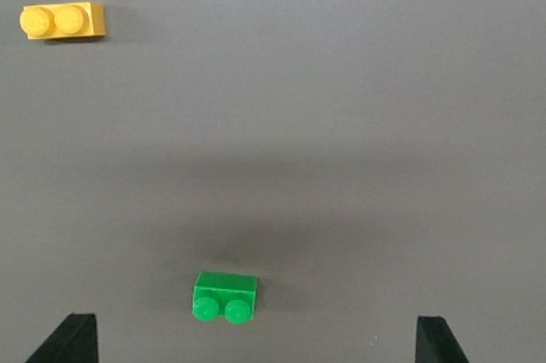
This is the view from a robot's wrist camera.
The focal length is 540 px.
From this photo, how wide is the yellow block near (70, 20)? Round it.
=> That'd be about 3 centimeters.
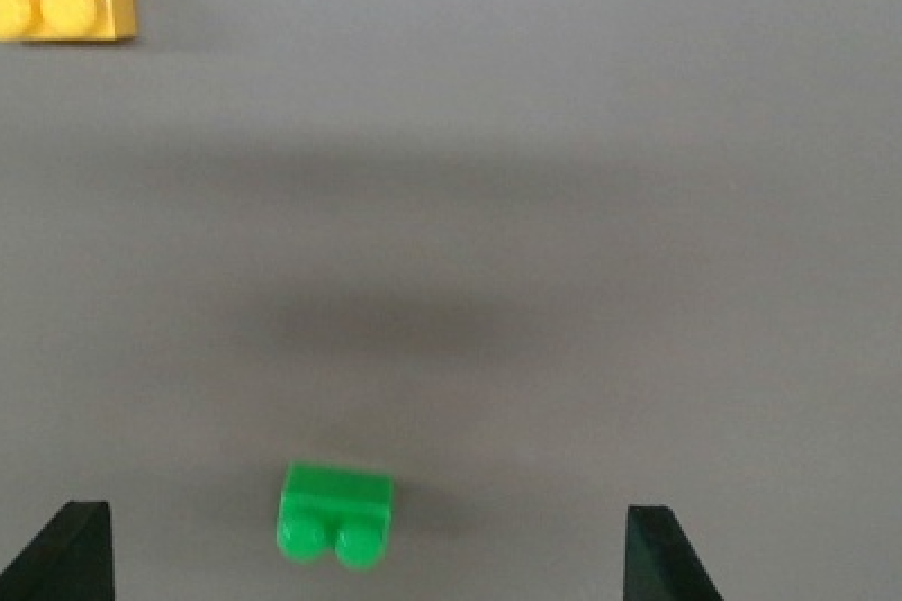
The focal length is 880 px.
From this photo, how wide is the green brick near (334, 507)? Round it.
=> That'd be about 6 centimeters.
